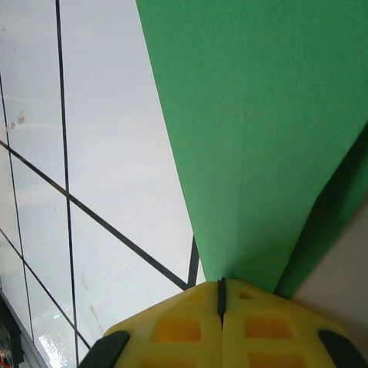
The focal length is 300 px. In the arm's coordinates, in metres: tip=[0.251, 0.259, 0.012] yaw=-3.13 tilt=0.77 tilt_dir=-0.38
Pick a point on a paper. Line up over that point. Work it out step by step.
Paper: at (278, 115)
Where the gripper would land: (228, 294)
Offset right in the picture ≈ 0.018 m
Offset up in the picture ≈ 0.054 m
Picture right, in the arm's axes = (cos(yaw), sin(yaw)) = (cos(-3.13), sin(-3.13)) = (-1.000, -0.012)
Picture up, in the arm's axes = (-sin(yaw), cos(yaw)) = (0.012, -1.000)
Move = offset right × picture right + offset up × picture up = 0.018 × (-1.000, -0.012) + 0.054 × (0.012, -1.000) = (-0.017, -0.054) m
Goal = tip + move = (0.251, 0.259) + (-0.017, -0.054) = (0.234, 0.205) m
Length of the move = √((-0.017)² + (-0.054)²) = 0.057 m
Already lined up (within 0.02 m)? 0.057 ≥ 0.02, so no
